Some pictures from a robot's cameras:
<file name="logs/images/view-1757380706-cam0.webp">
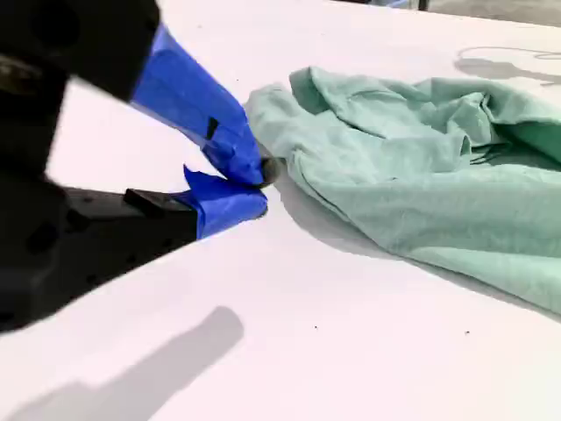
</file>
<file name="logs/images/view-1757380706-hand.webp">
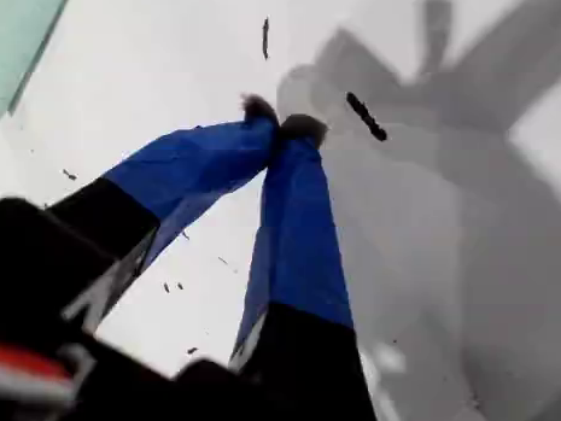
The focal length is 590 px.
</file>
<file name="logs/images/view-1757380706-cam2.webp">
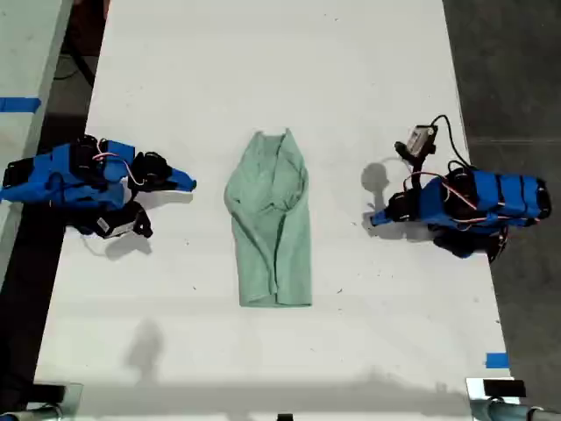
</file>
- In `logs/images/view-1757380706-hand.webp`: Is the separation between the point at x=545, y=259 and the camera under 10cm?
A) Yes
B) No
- B
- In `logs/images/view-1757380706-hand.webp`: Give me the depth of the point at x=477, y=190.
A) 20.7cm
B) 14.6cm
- B
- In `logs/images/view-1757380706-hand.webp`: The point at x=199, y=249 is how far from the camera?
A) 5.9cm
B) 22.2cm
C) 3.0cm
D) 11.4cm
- B
